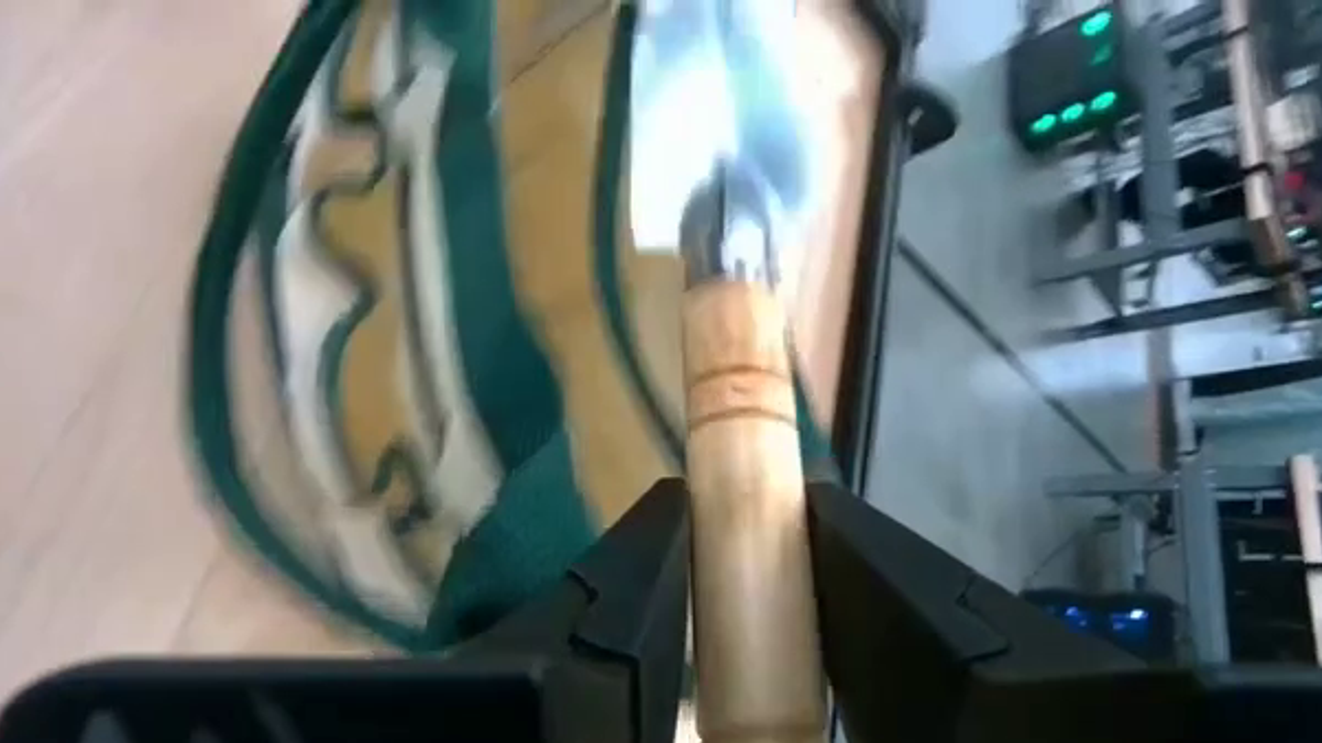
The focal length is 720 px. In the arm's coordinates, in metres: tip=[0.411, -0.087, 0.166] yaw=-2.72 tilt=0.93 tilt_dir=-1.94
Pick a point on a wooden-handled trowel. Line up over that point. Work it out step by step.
Wooden-handled trowel: pixel (740, 418)
Where the gripper would land: (356, 541)
Error right in the image ≈ -0.013 m (measured parallel to the ground, though from here the point appears right of the landing spot)
Error up in the image ≈ 0.012 m
Image right, in the arm's axes = (cos(yaw), sin(yaw)) = (cos(-2.72), sin(-2.72)) = (-0.912, -0.409)
Image up, in the arm's axes = (-sin(yaw), cos(yaw)) = (0.409, -0.912)
Move = error right · image right + error up · image up = -0.013 · (-0.912, -0.409) + 0.012 · (0.409, -0.912) = (0.017, -0.006) m
Goal = tip + move = (0.411, -0.087) + (0.017, -0.006) = (0.428, -0.093) m
Length of the move = √(0.017² + (-0.006)²) = 0.018 m
Lined up to begin with (within 0.02 m)? 0.018 < 0.02, so yes
